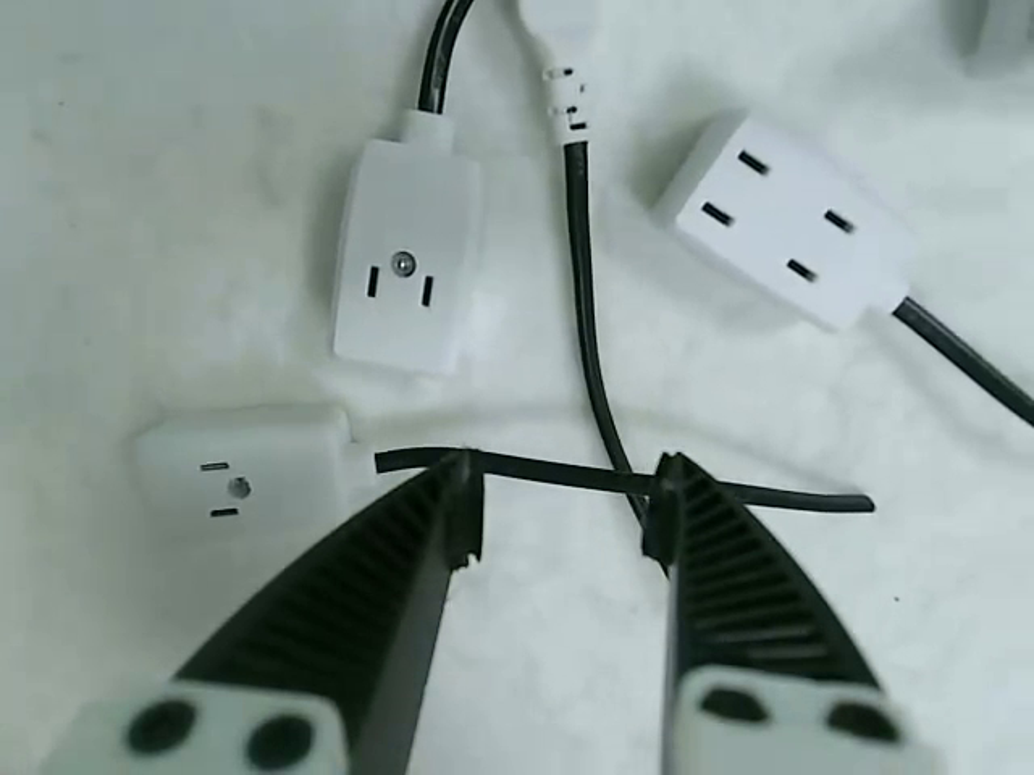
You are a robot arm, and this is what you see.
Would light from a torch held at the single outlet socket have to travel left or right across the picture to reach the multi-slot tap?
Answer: right
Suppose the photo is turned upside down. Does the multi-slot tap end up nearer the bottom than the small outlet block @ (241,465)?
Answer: yes
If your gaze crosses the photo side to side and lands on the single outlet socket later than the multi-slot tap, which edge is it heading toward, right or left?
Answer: left
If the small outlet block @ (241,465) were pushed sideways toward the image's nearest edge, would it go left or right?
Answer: left
